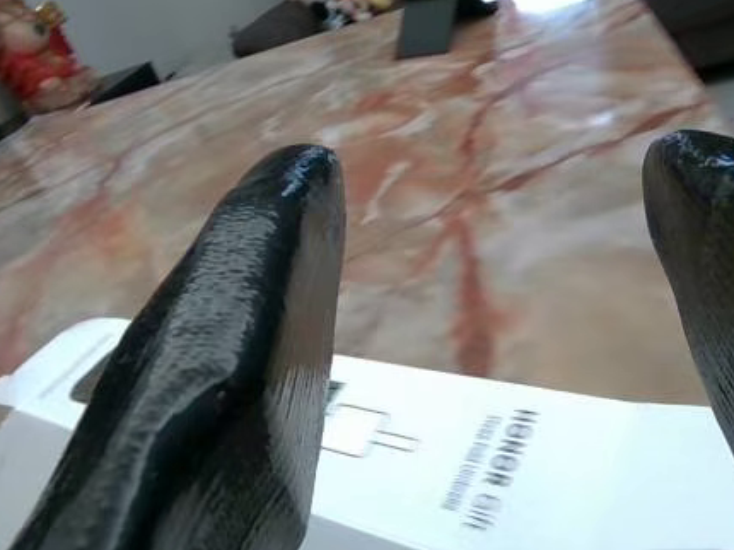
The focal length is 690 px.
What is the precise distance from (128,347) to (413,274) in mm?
299

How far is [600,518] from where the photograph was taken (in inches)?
6.92

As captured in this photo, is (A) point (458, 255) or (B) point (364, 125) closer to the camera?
(A) point (458, 255)

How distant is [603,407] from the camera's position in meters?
0.203

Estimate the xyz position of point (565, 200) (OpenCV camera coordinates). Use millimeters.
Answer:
(107, -40, 363)

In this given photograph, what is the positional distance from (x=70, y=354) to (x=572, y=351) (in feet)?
0.764

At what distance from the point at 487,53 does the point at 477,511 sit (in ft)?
1.632

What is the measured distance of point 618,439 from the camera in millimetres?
191

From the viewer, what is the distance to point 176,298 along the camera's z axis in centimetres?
6.5

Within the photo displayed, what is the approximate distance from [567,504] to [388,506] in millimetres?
52

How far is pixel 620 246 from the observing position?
31.4cm

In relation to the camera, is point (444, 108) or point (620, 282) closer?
point (620, 282)

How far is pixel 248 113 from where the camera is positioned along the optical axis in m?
0.721

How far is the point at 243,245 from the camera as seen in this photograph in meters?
0.069

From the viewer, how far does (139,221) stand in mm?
571

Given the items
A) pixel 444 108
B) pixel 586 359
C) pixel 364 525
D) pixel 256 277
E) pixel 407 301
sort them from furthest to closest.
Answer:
pixel 444 108
pixel 407 301
pixel 586 359
pixel 364 525
pixel 256 277

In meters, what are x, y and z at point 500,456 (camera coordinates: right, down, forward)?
(0.039, 0.053, 0.203)

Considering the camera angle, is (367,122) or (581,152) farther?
(367,122)

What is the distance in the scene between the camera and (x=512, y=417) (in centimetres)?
21.3

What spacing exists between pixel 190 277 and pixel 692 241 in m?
0.058

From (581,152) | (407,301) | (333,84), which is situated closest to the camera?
(407,301)

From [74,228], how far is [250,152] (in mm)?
162

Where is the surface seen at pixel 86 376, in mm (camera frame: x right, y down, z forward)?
(-123, 44, 323)
